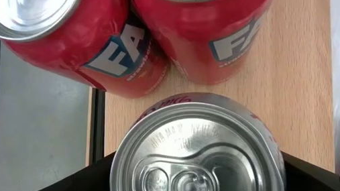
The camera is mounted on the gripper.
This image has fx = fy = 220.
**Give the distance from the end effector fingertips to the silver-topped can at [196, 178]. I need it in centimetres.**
around 3.5 cm

